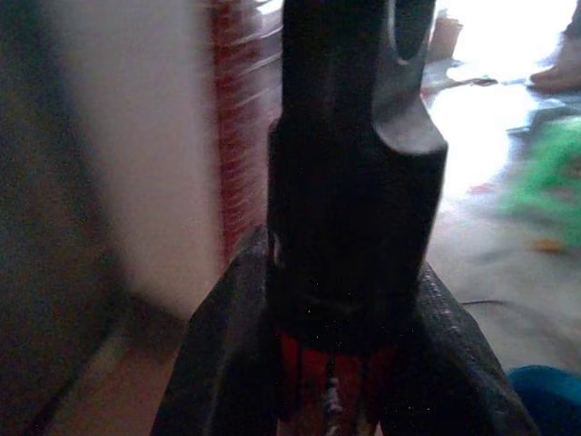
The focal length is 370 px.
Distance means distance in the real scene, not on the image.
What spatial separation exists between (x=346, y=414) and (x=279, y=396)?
12 mm

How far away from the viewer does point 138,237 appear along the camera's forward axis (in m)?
0.842

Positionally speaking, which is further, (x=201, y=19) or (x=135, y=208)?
(x=135, y=208)

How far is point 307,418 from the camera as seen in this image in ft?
0.220

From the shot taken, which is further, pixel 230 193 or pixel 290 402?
pixel 230 193

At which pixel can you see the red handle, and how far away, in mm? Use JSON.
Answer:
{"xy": [328, 374], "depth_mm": 61}

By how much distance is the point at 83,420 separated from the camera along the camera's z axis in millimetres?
834

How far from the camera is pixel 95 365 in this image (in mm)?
916

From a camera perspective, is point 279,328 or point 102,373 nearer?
point 279,328

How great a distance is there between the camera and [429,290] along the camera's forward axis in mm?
66

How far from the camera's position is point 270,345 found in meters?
0.061

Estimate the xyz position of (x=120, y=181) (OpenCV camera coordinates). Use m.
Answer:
(-0.357, -0.076, 0.769)

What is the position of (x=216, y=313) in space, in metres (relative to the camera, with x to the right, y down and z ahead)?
(-0.013, 0.016, 0.063)

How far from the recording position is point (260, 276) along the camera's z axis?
69 millimetres

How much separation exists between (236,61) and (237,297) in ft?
1.943

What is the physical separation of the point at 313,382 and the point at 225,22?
1.833ft

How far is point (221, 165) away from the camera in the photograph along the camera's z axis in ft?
2.110
